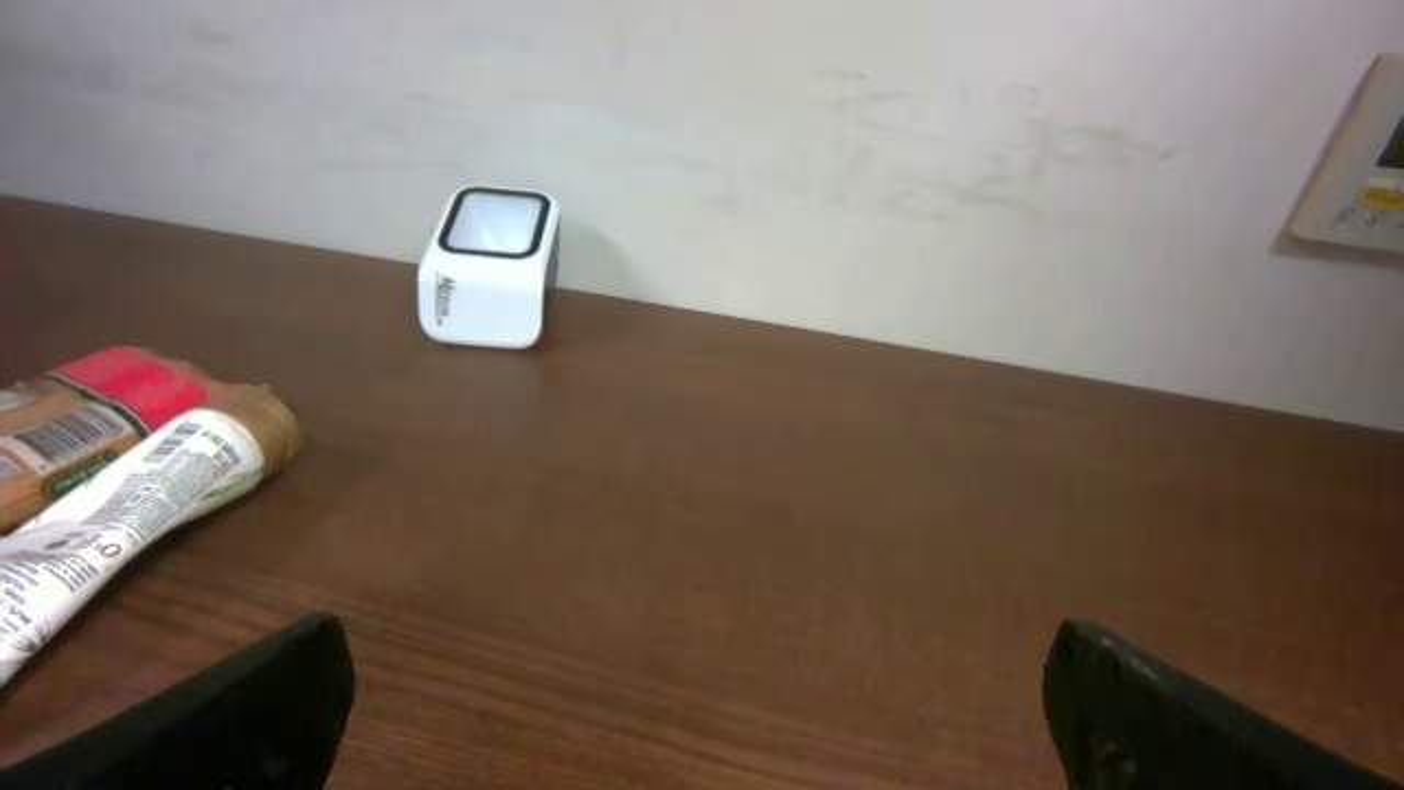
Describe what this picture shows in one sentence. Two dark gripper fingers reach over a brown wooden table with printed packages on the left and a white boxy device with a dark-framed window near a scuffed white wall.
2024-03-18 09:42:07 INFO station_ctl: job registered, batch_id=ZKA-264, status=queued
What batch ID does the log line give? The batch ID is ZKA-264.
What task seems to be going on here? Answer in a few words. Possibly picking up and scanning packages
Do you know how wide the scanner at [488, 266] is? No need to be exact. 4 inches.
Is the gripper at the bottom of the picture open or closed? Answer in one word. Open
